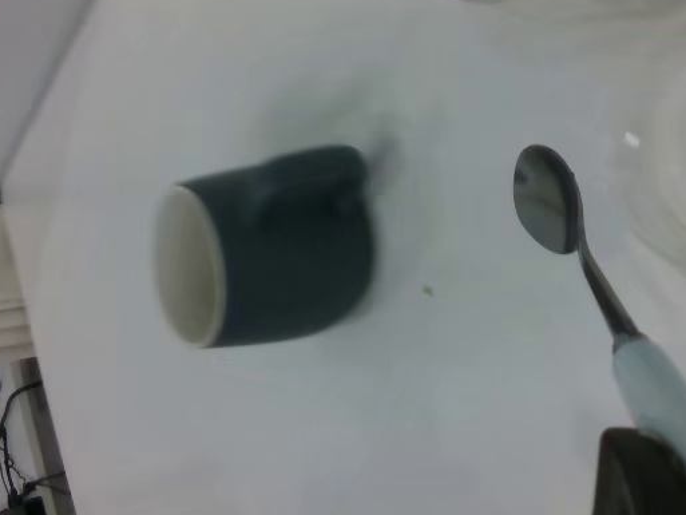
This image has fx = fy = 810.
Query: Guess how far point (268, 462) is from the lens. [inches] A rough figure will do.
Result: In this image, the depth of point (268, 462) is roughly 21 inches.
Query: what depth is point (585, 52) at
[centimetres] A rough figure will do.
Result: Point (585, 52) appears at a camera distance of 30 centimetres.
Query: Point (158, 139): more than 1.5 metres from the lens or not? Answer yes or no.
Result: no
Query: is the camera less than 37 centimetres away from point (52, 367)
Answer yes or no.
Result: no
